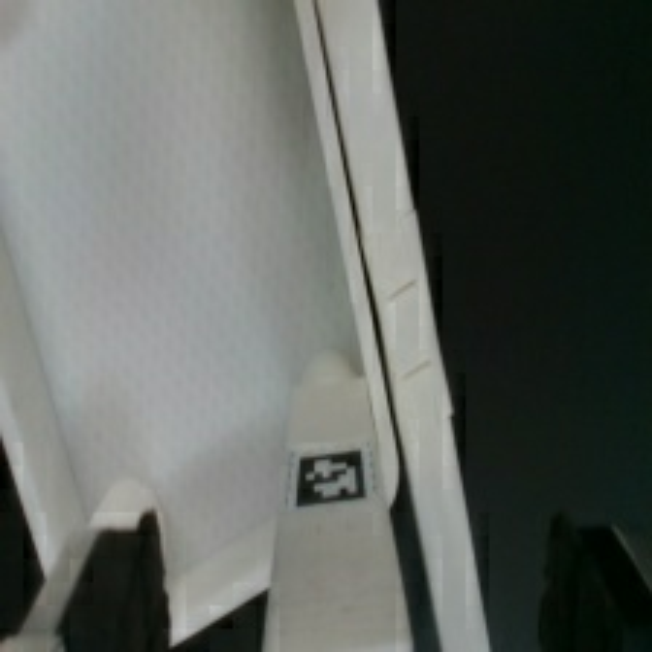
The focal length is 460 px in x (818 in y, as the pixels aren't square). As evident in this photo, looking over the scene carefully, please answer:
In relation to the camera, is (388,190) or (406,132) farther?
(406,132)

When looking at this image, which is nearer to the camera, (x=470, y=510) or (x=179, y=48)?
(x=179, y=48)

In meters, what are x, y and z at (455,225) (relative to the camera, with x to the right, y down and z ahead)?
(0.057, -0.024, 0.210)

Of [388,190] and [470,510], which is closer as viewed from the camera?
[388,190]

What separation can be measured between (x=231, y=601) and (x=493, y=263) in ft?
0.477

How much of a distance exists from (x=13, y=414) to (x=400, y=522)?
6.82 inches

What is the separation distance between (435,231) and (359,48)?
0.062 metres

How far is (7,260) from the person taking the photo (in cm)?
20.1

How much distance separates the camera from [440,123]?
0.667 feet

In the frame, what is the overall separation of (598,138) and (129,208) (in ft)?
0.682

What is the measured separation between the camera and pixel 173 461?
0.218 metres

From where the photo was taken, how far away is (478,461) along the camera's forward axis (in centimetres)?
22.6

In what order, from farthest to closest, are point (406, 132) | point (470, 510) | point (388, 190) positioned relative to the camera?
1. point (470, 510)
2. point (406, 132)
3. point (388, 190)

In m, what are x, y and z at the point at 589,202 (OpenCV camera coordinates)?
(0.118, -0.030, 0.210)

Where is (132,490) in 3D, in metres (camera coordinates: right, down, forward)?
(-0.092, 0.044, 0.214)

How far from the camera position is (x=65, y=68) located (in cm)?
19.3

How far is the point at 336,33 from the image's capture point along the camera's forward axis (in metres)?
0.173

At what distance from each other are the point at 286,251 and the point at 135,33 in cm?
8.0

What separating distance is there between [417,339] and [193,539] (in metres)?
0.121

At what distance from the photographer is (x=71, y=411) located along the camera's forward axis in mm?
212

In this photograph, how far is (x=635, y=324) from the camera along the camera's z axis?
0.218 m

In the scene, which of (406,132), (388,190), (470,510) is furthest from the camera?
(470,510)

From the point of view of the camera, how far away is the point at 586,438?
22.5cm
